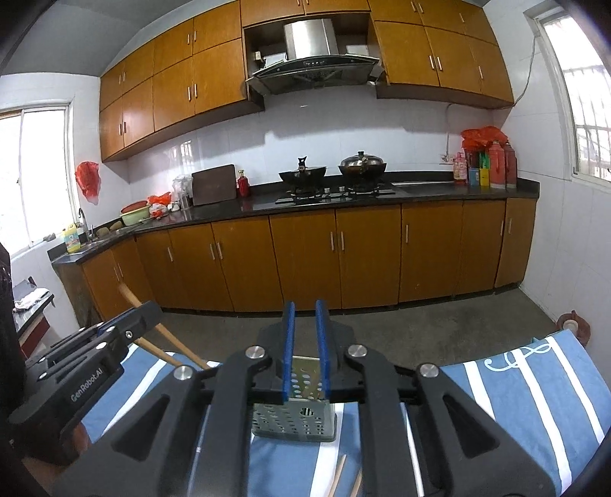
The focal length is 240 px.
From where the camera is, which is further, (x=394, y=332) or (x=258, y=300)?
(x=258, y=300)

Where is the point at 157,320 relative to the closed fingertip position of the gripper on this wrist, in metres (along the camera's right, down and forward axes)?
(-0.111, 0.017, 0.016)

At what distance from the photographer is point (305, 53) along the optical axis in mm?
1162

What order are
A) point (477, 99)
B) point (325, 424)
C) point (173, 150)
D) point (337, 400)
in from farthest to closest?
point (173, 150)
point (477, 99)
point (325, 424)
point (337, 400)

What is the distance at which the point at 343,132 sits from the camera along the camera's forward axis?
1.62 meters

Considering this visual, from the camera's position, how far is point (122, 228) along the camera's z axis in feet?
5.65

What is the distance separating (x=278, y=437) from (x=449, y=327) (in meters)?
1.33

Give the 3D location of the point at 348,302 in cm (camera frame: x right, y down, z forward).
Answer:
(28.1, 34.5, 148.6)

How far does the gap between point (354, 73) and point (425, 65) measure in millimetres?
504

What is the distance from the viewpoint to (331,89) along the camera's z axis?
1505mm

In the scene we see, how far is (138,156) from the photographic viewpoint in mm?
1840

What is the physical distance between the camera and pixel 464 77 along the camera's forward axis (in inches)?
39.68

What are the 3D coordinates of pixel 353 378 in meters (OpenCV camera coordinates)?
(0.016, 0.043, 0.069)

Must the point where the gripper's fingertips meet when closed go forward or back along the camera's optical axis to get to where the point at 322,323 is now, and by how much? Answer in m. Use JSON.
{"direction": "back", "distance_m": 0.031}

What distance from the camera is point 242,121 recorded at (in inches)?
65.33

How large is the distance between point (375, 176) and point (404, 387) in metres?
1.49

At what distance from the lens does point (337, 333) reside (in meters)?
0.09

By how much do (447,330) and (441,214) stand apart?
704 mm

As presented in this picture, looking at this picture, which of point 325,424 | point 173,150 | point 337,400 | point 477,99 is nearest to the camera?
point 337,400

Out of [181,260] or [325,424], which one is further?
[181,260]

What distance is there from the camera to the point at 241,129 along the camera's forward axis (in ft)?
5.52

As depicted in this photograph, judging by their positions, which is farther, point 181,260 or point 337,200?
point 181,260

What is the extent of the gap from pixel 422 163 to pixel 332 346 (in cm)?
192.6

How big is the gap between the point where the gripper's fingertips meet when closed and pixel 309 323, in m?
1.44

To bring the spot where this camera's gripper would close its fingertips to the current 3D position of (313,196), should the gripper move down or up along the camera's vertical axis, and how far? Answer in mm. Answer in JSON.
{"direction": "up", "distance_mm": 356}

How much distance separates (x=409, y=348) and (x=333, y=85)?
1.86 m

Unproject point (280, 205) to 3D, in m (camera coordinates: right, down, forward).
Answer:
(-0.146, -0.256, 1.362)
